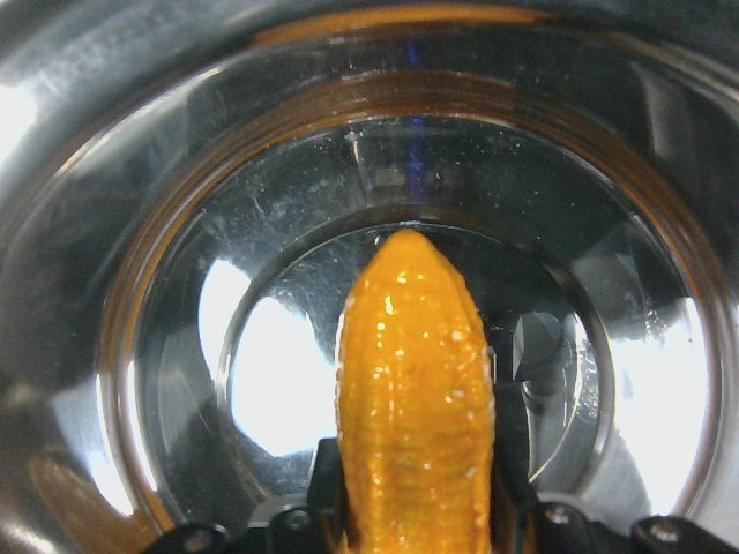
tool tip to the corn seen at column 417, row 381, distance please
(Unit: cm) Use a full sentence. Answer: Measured at the fingertips, my distance to the corn seen at column 417, row 381 is 4.5 cm.
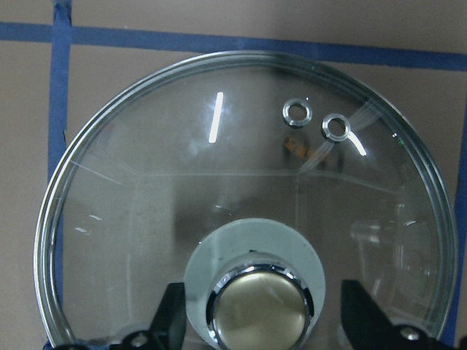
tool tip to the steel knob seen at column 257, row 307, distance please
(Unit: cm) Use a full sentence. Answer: Measured at the fingertips, my distance to the steel knob seen at column 257, row 307 is 2.4 cm.
